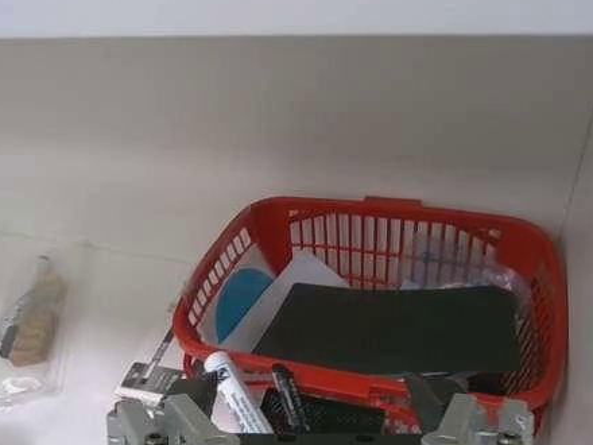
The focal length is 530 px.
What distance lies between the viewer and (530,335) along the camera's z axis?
1.171 feet

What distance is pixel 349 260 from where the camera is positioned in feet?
1.527

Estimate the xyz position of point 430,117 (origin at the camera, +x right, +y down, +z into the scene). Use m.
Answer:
(0.096, -0.074, 0.387)

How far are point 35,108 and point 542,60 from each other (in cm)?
44.3

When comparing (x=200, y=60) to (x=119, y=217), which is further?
(x=119, y=217)

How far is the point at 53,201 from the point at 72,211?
24 millimetres

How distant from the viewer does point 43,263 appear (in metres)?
0.597

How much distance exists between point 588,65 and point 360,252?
21.5cm

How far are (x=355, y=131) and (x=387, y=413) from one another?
216 millimetres

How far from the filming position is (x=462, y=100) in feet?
1.220

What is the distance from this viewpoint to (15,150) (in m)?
0.564

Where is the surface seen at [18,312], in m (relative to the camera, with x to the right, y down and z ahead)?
(-0.286, 0.092, 0.529)

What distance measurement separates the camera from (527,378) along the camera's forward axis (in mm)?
318

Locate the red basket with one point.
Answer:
(375, 331)

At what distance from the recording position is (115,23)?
0.151 meters

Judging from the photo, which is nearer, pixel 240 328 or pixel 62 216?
pixel 240 328

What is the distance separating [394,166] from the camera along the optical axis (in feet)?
1.380

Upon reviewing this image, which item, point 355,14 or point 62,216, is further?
point 62,216
